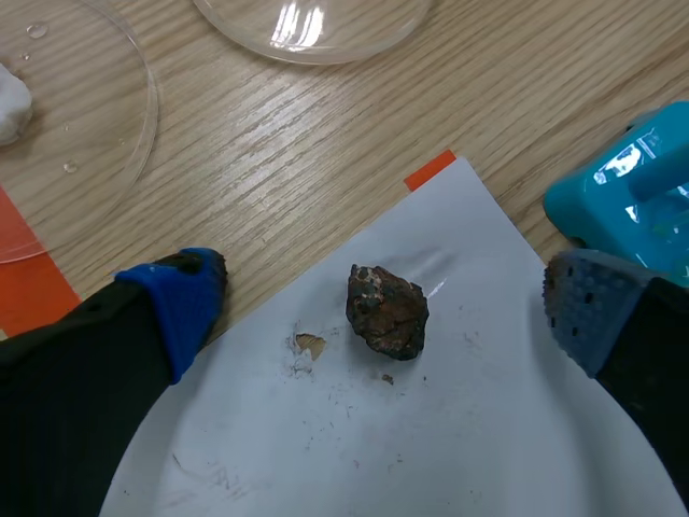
In reality, the dark brown mineral seen at (388, 312) is 0.8 inches wide.
The bench seen at (324, 151) lies at roughly 5.2 inches from the camera.
The distance of the dark brown mineral seen at (388, 312) from the white paper sheet seen at (452, 453) is about 1.8 inches.
